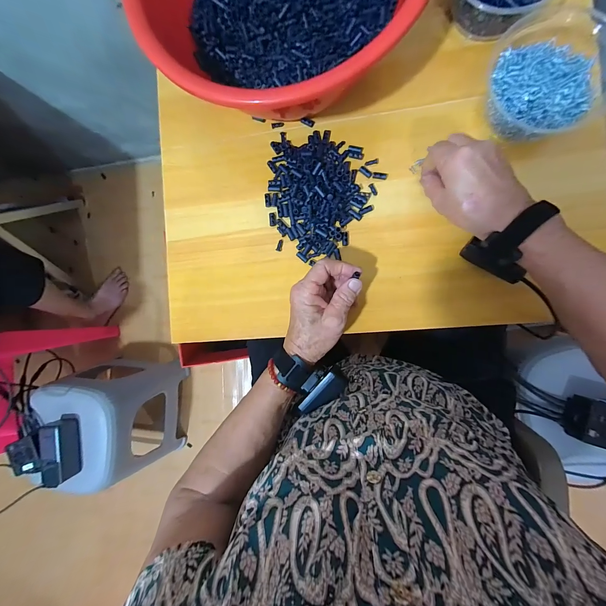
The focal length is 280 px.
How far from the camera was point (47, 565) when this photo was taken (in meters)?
1.391

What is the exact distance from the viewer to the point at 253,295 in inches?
15.70

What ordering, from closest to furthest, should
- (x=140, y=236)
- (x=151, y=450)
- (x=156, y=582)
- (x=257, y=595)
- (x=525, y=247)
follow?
(x=257, y=595) < (x=156, y=582) < (x=525, y=247) < (x=151, y=450) < (x=140, y=236)

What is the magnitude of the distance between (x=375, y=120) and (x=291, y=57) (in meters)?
0.135

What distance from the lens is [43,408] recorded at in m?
0.677

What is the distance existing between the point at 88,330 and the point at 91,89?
2.330 ft

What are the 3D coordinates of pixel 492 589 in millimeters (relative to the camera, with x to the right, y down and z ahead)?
(110, 166, 160)

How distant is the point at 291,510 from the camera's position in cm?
21.8

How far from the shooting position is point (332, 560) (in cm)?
18.1

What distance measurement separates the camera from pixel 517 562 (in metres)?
0.173

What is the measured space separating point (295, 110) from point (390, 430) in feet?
1.338

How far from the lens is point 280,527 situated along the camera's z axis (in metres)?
0.210

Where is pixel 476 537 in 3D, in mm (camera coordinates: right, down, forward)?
(117, 158, 185)

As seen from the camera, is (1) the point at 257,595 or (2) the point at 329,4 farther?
(2) the point at 329,4

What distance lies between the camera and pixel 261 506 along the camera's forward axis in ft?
0.761

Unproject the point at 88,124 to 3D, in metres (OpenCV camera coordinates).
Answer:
(-0.631, -0.526, 0.809)

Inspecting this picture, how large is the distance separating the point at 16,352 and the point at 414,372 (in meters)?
0.990

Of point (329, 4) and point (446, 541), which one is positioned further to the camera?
point (329, 4)

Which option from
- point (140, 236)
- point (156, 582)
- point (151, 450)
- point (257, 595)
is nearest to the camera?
point (257, 595)

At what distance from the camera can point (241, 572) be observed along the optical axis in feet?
0.618

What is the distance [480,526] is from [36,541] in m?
2.210

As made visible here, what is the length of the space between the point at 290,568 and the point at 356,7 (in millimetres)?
590

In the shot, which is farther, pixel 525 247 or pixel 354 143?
pixel 354 143
